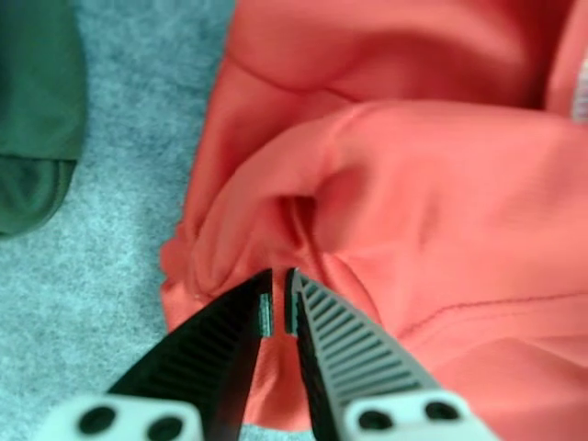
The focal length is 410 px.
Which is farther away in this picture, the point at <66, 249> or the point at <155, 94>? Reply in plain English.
As for the point at <66, 249> and the point at <155, 94>, the farther away is the point at <66, 249>.
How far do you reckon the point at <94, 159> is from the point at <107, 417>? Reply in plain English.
A string stretched from the point at <94, 159> to the point at <107, 417> would measure 8.1 cm.
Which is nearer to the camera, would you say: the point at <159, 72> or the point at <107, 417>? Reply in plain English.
Between the point at <159, 72> and the point at <107, 417>, the one that comes first in depth is the point at <107, 417>.
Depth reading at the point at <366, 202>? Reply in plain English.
Relative to the camera, the point at <366, 202> sits at a depth of 11.5 cm.
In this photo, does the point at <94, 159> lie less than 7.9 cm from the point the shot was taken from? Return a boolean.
False
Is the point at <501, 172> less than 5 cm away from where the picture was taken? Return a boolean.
False
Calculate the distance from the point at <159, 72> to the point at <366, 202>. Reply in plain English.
From the point at <159, 72> to the point at <366, 202> it is 6.7 cm.
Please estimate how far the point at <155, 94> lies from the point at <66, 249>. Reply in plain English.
As the crow flies, the point at <155, 94> to the point at <66, 249> is 6.4 cm.
